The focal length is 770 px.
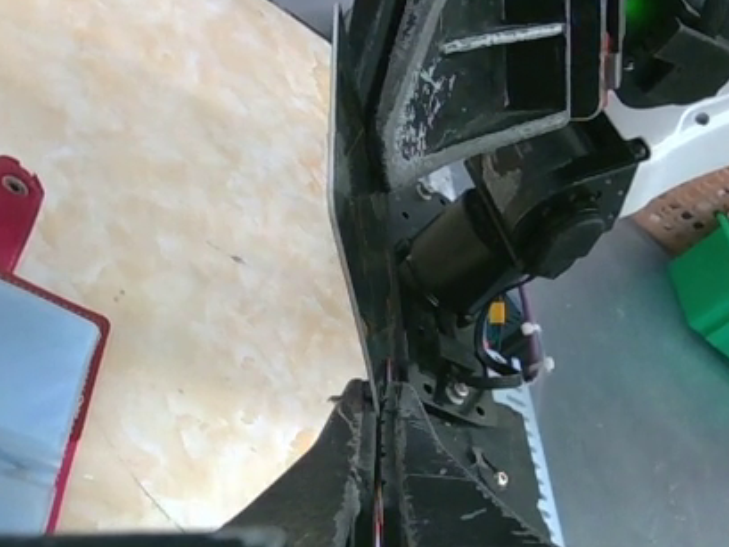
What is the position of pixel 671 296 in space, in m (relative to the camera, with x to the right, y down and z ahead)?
(0.321, 0.025, 0.799)

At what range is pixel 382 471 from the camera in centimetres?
10.0

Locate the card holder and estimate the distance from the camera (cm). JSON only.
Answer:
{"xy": [8, 209], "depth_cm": 29.0}

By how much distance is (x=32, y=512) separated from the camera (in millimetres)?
246

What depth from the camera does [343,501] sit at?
0.287 feet

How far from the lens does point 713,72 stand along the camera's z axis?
313mm

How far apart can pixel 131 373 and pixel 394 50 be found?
0.684ft

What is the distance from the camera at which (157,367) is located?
32.4 cm

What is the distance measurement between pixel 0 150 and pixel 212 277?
0.355 ft

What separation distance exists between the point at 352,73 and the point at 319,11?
1.881 ft

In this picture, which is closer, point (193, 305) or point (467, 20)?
point (467, 20)

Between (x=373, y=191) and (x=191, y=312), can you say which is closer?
(x=373, y=191)

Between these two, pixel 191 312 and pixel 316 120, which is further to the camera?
pixel 316 120

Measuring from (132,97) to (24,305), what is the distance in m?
0.172

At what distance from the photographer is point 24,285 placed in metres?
0.290

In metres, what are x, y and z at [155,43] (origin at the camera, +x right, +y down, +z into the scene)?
(-0.124, -0.137, 0.464)

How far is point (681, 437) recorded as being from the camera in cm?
61.6

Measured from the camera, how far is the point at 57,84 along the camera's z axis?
387 mm
